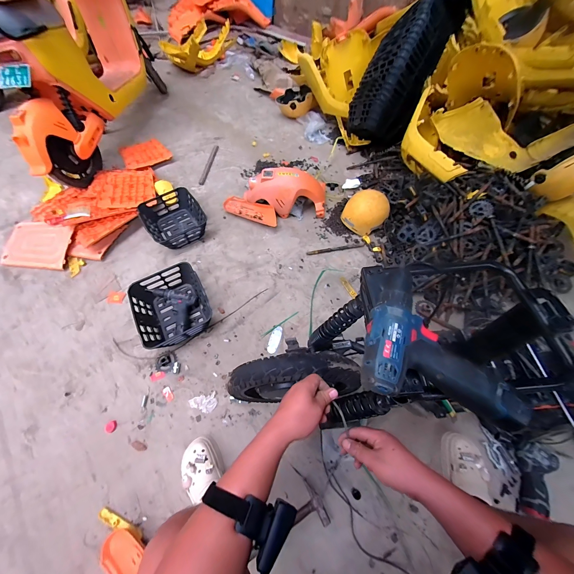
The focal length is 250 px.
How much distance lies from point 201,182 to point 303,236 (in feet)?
2.72

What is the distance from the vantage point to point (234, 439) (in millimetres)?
869

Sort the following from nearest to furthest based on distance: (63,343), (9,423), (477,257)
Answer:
(9,423) < (63,343) < (477,257)

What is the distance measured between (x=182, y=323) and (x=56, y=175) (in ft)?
4.19

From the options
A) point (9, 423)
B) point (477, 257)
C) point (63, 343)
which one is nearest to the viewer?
point (9, 423)

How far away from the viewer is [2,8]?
109.4cm

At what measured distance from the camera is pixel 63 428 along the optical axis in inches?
35.44

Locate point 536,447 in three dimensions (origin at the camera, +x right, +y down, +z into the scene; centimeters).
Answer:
(83.9, 54.2, 83.6)

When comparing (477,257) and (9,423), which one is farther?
(477,257)

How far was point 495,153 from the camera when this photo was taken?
1584 millimetres

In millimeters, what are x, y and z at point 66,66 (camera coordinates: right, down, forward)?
(-1210, -1212, 1366)

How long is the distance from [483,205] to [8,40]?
8.047ft

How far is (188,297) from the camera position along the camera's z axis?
1.11m

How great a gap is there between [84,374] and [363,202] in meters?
1.49

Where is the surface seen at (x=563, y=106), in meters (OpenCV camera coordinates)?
(1.950, -1.276, 1.751)

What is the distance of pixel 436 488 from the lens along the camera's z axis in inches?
13.98

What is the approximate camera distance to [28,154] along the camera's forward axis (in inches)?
52.05

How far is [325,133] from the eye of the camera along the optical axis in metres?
2.01

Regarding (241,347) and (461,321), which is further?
(461,321)

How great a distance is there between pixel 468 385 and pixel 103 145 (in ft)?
8.12

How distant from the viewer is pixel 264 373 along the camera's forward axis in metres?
0.59

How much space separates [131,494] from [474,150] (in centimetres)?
236.3

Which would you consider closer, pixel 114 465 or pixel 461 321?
pixel 114 465
